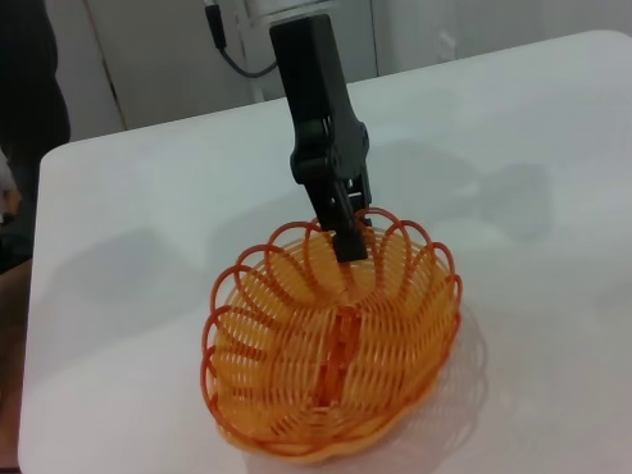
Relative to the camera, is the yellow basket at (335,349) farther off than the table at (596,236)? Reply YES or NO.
NO
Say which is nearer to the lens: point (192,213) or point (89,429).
Between point (192,213) and point (89,429), the one closer to the camera is point (89,429).
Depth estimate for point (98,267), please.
The camera sees point (98,267) at a depth of 57.5 cm.
